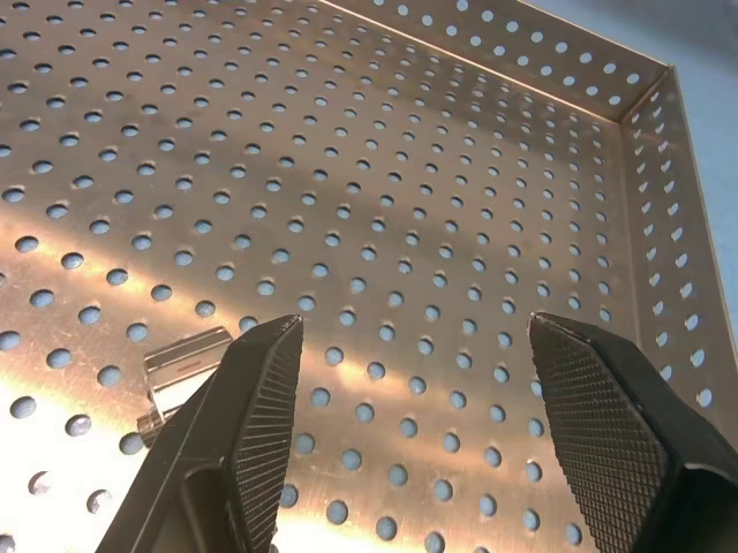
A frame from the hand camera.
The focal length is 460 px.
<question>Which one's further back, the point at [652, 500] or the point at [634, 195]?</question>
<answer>The point at [634, 195].</answer>
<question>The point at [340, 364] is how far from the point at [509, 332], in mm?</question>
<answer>That's roughly 71 millimetres.</answer>
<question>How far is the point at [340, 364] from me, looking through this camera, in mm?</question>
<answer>156 millimetres, roughly.</answer>
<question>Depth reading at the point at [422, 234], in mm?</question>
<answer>Depth: 195 millimetres.</answer>
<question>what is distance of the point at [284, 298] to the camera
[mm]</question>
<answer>It's about 164 millimetres away.</answer>
